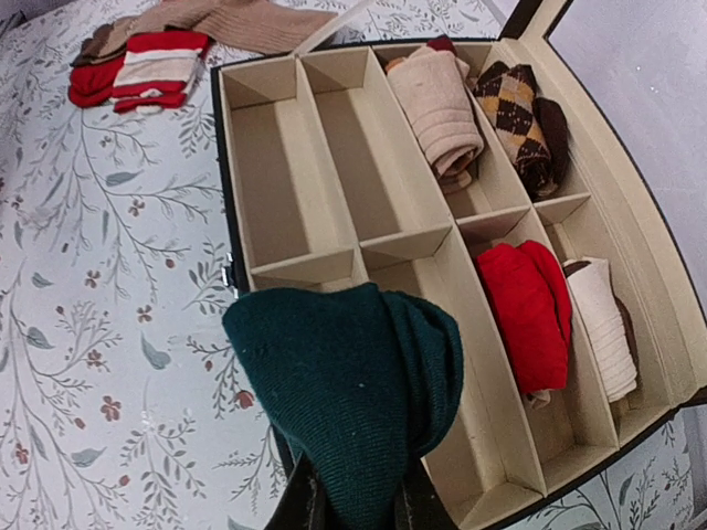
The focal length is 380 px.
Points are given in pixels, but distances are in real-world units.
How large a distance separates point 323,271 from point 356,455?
0.478 ft

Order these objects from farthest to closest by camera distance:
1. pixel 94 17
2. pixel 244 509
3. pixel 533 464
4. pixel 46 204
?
1. pixel 94 17
2. pixel 46 204
3. pixel 244 509
4. pixel 533 464

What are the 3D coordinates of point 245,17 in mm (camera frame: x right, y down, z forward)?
(-113, -252, 319)

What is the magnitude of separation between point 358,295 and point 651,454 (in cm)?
29.8

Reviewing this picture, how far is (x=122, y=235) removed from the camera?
0.24m

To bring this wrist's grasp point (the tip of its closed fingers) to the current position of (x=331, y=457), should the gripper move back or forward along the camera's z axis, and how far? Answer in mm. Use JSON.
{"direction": "back", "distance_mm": 25}

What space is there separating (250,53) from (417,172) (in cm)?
21.6

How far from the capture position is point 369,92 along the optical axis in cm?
27.9

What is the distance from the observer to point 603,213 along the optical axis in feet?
0.72

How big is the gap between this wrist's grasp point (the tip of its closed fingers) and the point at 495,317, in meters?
0.13

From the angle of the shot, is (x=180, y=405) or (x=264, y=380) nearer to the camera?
(x=264, y=380)

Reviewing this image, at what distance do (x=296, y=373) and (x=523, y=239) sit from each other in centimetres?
19.6

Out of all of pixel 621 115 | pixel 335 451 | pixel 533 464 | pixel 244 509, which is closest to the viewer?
pixel 335 451

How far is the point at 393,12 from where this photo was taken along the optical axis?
358 mm

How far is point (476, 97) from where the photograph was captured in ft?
0.82

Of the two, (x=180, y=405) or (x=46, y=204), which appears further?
(x=46, y=204)

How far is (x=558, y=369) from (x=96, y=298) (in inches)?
11.65

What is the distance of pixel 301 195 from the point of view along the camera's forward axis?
0.824ft

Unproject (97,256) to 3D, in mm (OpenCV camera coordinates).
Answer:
(-189, -5, 232)

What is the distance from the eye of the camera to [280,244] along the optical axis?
0.781 ft

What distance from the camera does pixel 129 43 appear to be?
28.2 cm

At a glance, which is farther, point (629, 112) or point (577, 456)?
point (629, 112)

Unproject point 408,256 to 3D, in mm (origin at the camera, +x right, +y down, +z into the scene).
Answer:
(32, -4, 230)

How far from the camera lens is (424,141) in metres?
0.22

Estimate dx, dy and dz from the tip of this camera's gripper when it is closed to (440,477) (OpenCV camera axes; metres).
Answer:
(0.049, 0.075, 0.102)

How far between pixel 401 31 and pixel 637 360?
0.37 meters

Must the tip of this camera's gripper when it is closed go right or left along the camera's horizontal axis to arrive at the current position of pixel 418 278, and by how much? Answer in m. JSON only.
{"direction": "right", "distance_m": 0.038}
